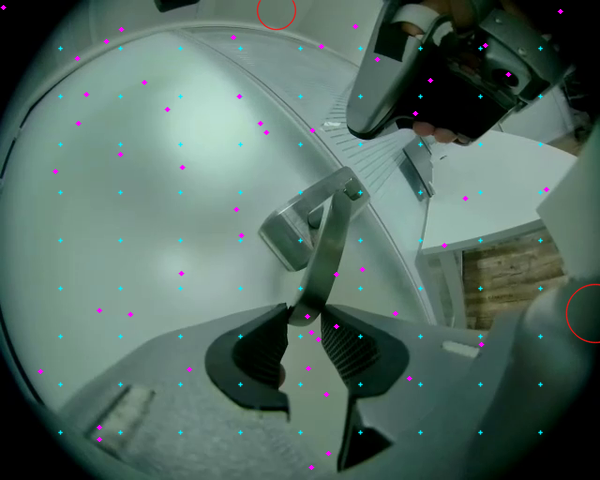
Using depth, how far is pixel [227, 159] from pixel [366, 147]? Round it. 39 cm.
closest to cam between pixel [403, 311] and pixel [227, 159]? Pixel [227, 159].
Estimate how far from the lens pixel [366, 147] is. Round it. 36 cm.
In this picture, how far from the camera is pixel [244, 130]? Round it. 20 cm.
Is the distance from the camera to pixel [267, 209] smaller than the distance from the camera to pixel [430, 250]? Yes.
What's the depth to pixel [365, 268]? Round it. 25 cm.
